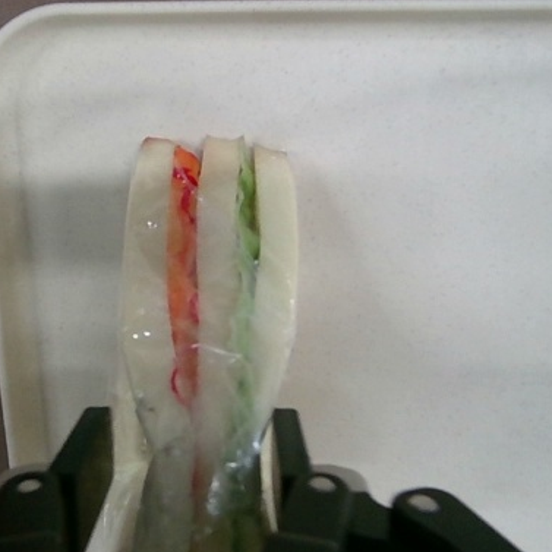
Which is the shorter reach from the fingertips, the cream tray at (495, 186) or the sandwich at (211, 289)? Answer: The sandwich
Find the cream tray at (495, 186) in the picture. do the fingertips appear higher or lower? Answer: Lower
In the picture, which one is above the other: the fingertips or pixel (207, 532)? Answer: The fingertips
